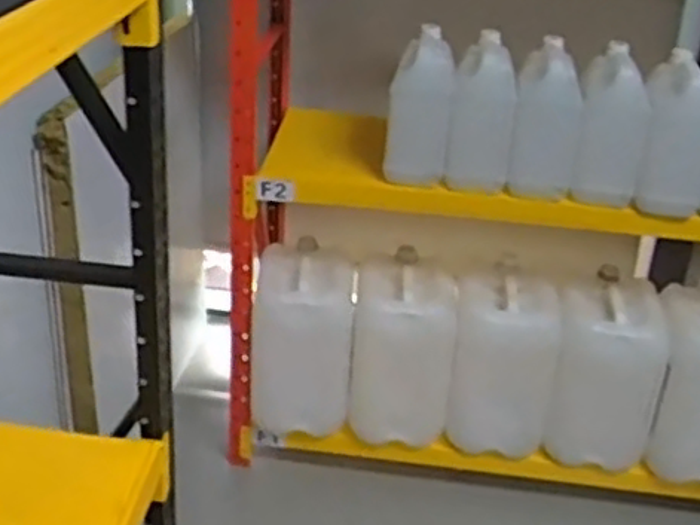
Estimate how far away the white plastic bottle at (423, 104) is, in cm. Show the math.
Opposite edges: (429, 24), (410, 185)
Real size ~ 33.2 cm
Size in pixels = sqrt((429 - 410)**2 + (185 - 24)**2) = 162 px
Focal length ~ 870 px
Distance from the camera = focal length * real size / size in pixels = 870 * 33.2 / 162 = 178.3 cm
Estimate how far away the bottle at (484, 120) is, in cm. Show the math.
Opposite edges: (493, 29), (475, 191)
Real size ~ 33.2 cm
Size in pixels = sqrt((493 - 475)**2 + (191 - 29)**2) = 163 px
Distance from the camera = focal length * real size / size in pixels = 870 * 33.2 / 163 = 177.2 cm
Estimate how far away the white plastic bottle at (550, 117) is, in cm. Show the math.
Opposite edges: (556, 35), (539, 197)
Real size ~ 32.8 cm
Size in pixels = sqrt((556 - 539)**2 + (197 - 35)**2) = 163 px
Distance from the camera = focal length * real size / size in pixels = 870 * 32.8 / 163 = 175.1 cm
